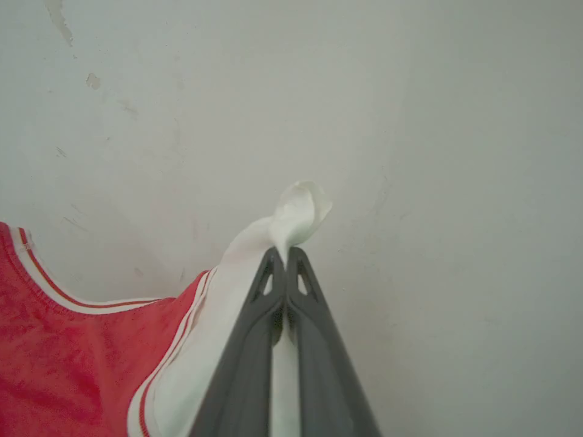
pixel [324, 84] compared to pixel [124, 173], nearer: pixel [324, 84]
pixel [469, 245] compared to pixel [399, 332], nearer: pixel [469, 245]
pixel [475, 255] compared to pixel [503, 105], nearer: pixel [503, 105]
